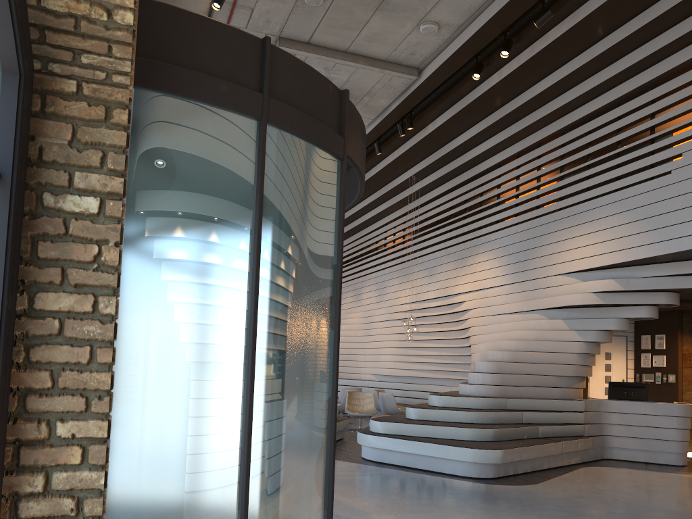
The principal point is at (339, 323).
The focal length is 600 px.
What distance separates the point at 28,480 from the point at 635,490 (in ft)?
21.9

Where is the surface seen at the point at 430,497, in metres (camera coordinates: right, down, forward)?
(0.92, 1.74, 5.97)

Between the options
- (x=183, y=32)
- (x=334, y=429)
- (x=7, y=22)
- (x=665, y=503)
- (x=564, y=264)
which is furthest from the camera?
(x=564, y=264)

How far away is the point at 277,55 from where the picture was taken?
281 cm

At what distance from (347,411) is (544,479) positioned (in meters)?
5.04

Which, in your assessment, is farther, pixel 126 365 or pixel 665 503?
pixel 665 503

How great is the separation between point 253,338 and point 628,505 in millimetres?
4968

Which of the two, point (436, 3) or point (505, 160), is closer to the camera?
point (436, 3)

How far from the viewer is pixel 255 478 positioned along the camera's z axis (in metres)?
2.65

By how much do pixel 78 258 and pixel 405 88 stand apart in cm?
911

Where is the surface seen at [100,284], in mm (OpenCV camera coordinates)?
(-828, -138, 2066)

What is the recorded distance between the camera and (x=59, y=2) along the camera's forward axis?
6.12ft

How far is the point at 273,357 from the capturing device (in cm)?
274

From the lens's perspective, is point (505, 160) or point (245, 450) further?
point (505, 160)

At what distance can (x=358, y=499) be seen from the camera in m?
5.78

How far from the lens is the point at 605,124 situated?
29.3ft

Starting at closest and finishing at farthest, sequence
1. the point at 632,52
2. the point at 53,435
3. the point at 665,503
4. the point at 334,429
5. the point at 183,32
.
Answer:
the point at 53,435 < the point at 183,32 < the point at 334,429 < the point at 665,503 < the point at 632,52

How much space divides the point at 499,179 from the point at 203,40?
31.7 feet

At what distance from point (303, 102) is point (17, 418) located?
1.92 meters

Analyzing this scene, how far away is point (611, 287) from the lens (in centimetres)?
866

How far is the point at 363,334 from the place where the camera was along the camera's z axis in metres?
17.0

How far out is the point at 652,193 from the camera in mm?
7936

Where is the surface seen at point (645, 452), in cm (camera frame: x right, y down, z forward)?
(462, 194, 899)
